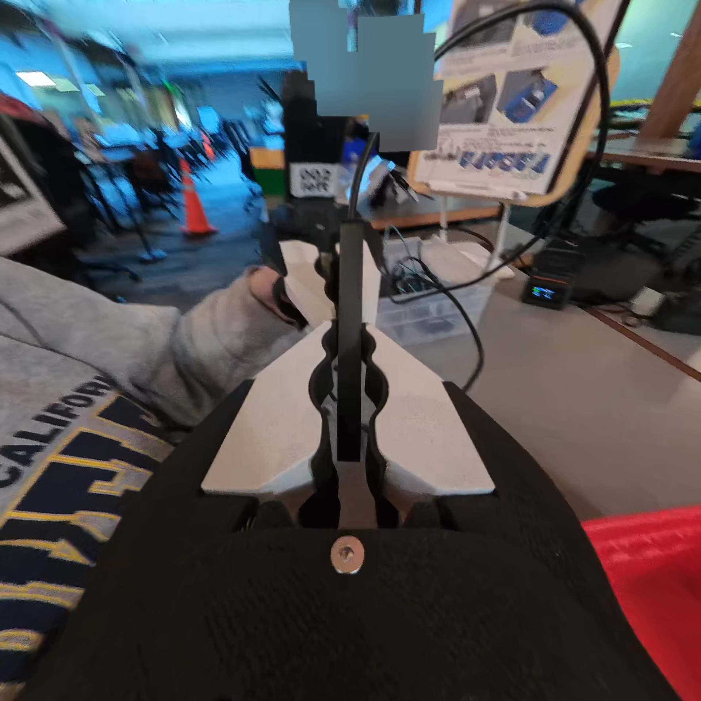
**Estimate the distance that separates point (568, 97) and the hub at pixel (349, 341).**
66.8 cm

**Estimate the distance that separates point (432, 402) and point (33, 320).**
37.2 cm

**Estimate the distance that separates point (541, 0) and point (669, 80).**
270.0 cm

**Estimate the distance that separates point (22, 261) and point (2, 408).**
84.8 cm

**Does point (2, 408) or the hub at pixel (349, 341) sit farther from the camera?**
point (2, 408)

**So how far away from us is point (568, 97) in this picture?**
49.4 cm

